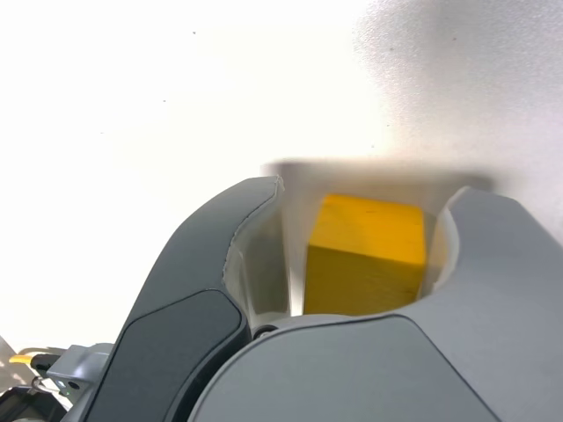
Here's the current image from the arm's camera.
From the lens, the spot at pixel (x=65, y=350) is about 0.328 m away.
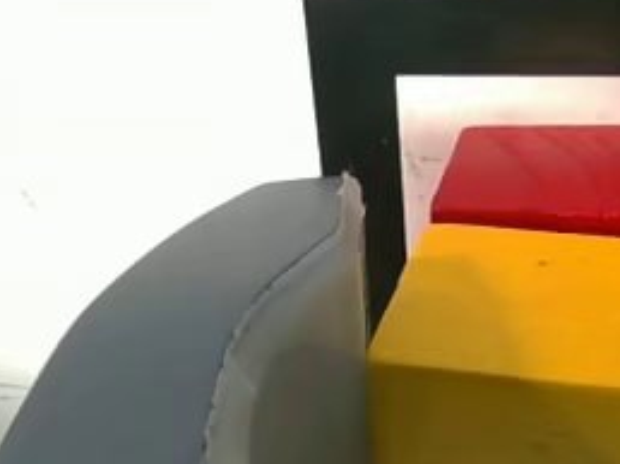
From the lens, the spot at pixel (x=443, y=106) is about 0.194 m away.
